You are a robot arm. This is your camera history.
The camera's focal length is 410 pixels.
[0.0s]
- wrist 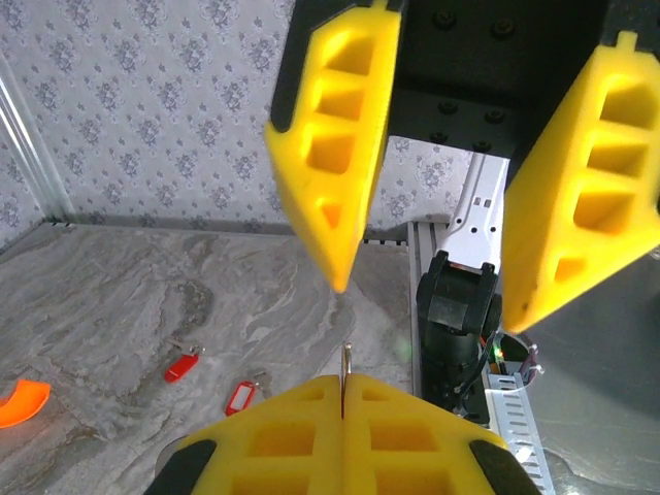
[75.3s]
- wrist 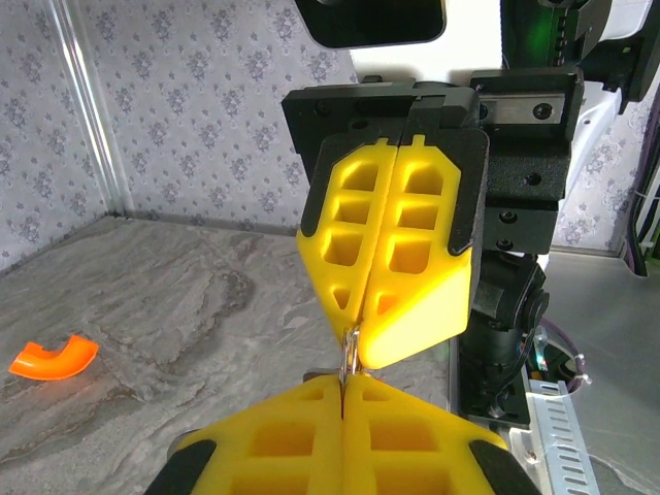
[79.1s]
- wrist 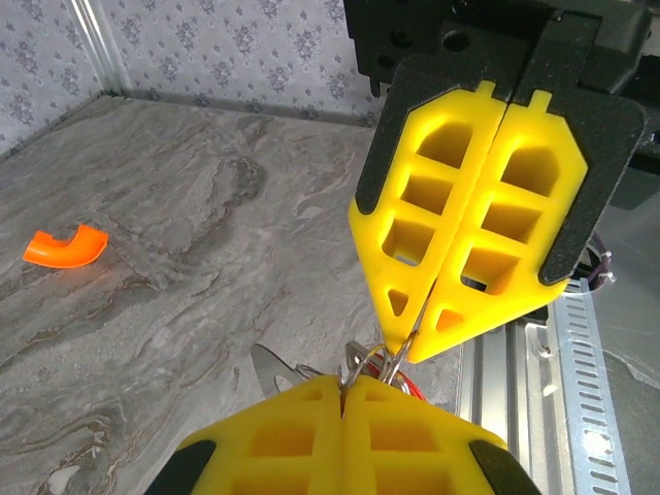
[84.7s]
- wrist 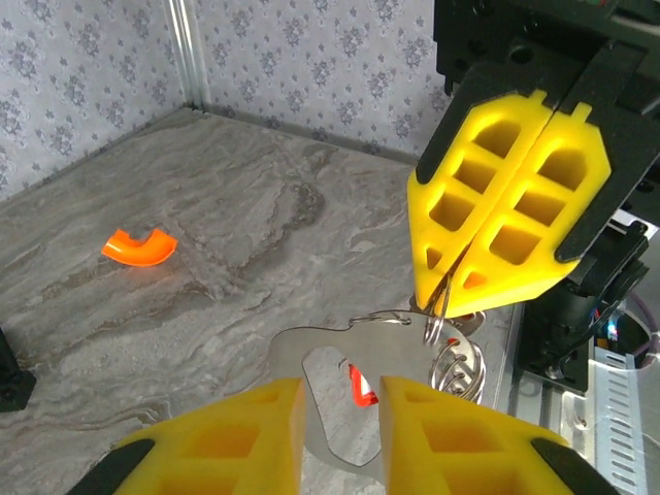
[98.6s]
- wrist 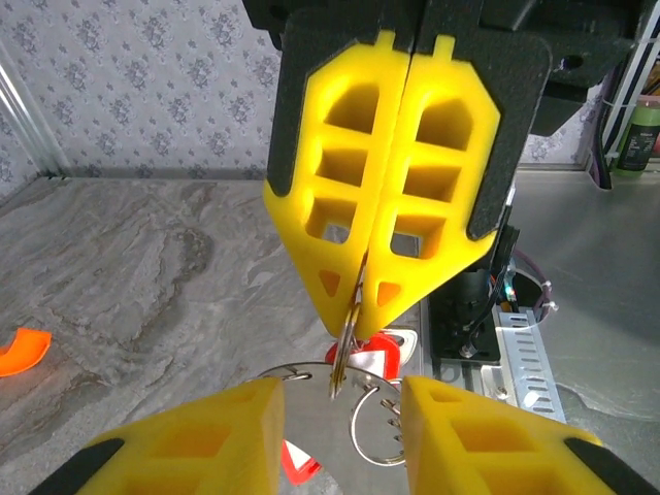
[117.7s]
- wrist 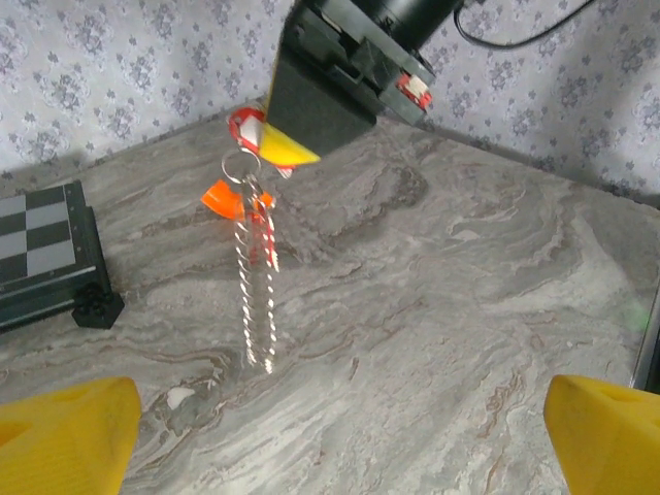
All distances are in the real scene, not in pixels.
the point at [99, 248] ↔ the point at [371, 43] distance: 15.7 inches
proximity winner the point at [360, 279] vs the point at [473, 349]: The point at [473, 349]
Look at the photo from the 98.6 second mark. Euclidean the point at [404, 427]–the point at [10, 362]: 19.8 inches
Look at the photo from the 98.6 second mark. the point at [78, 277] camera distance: 21.7 inches
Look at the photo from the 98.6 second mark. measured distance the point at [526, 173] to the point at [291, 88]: 27.2 inches
